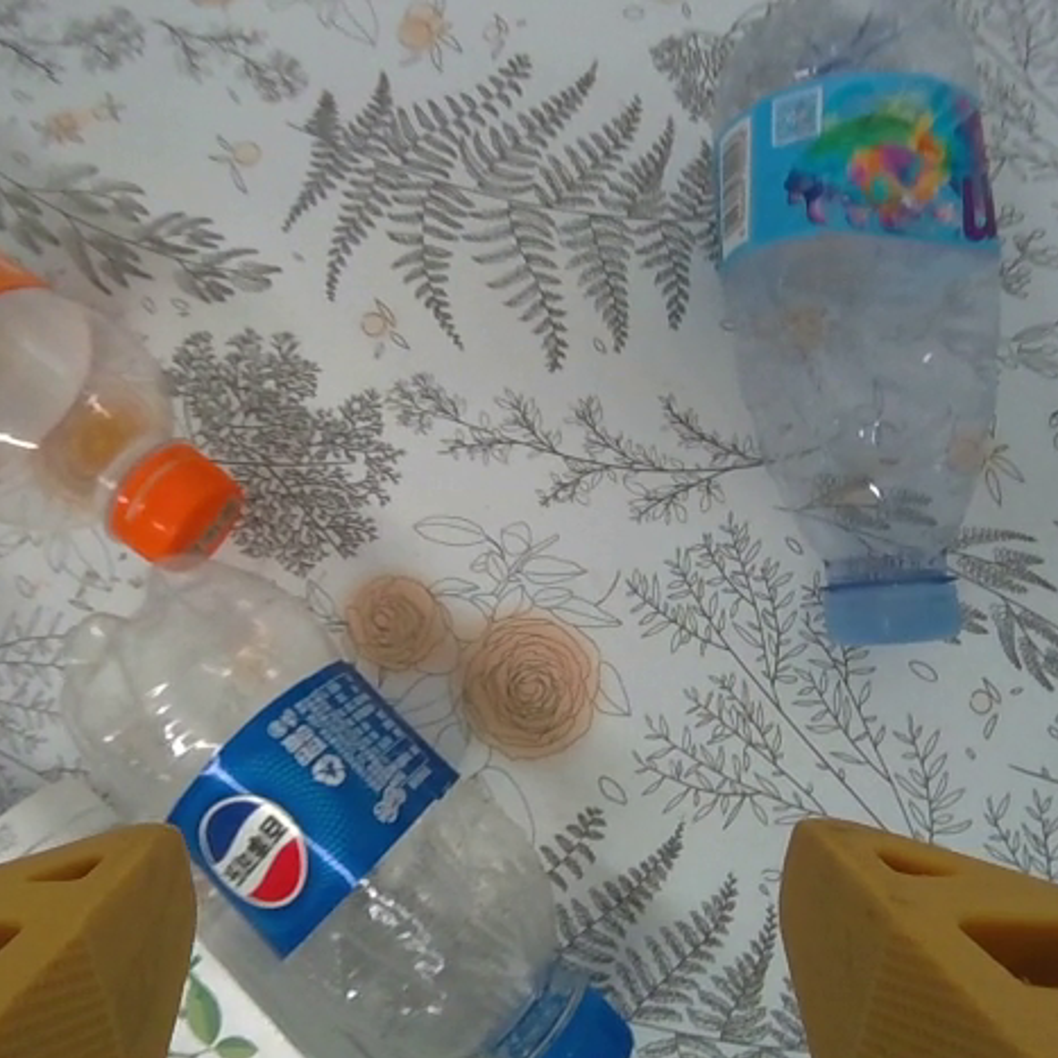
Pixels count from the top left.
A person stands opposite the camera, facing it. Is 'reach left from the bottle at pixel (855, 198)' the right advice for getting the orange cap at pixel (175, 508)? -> no
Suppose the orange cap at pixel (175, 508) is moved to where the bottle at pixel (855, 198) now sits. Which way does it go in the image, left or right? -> right
